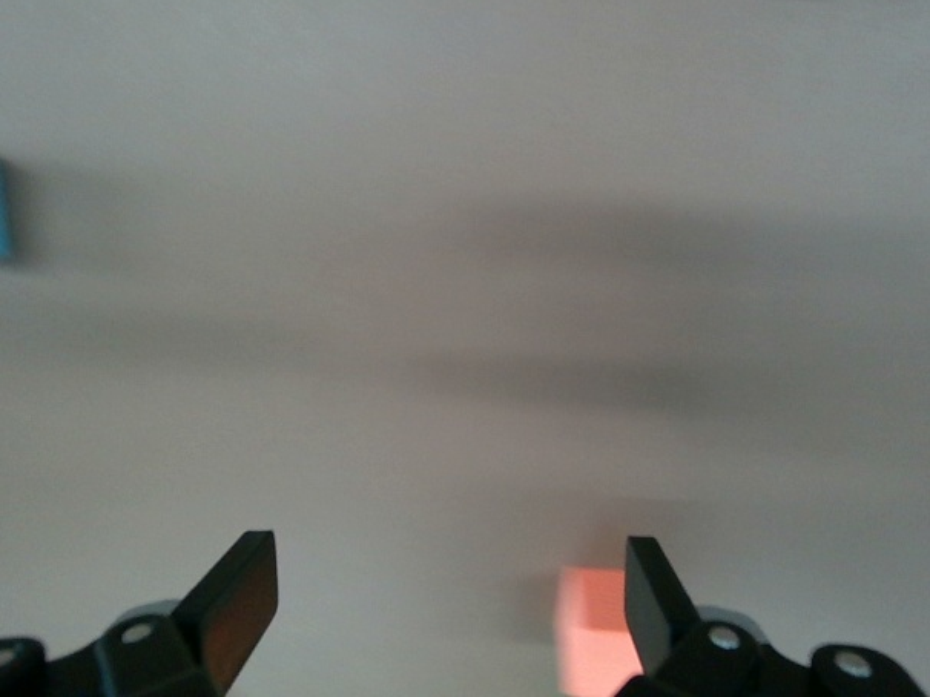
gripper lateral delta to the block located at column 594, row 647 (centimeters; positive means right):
+8
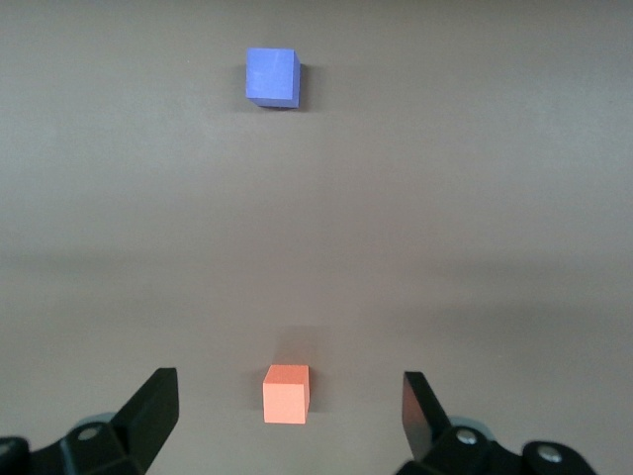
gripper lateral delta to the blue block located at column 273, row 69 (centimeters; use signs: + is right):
-4
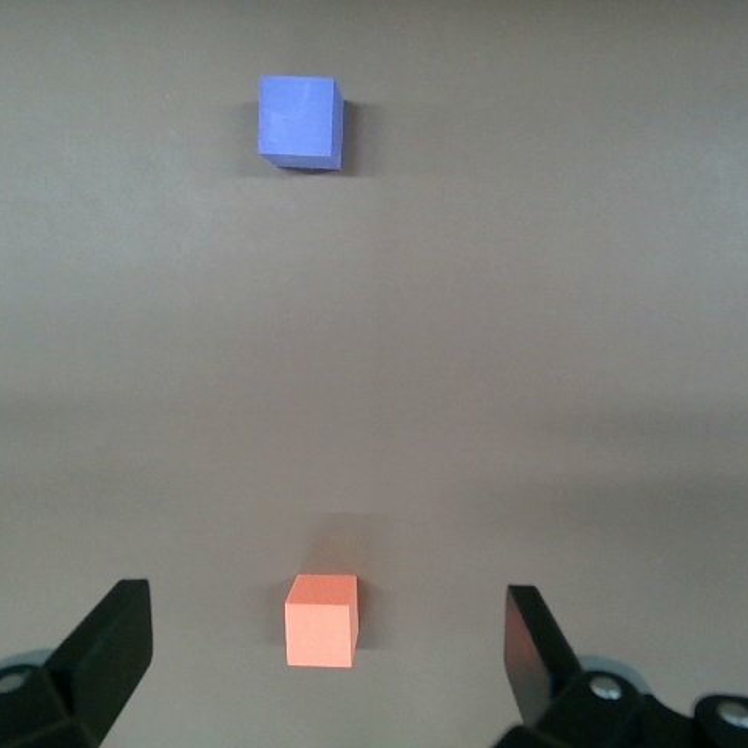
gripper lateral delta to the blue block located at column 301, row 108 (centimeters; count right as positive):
-4
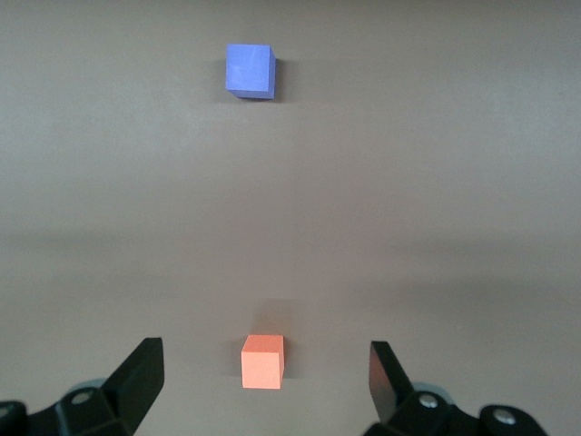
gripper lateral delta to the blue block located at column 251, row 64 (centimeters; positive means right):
-4
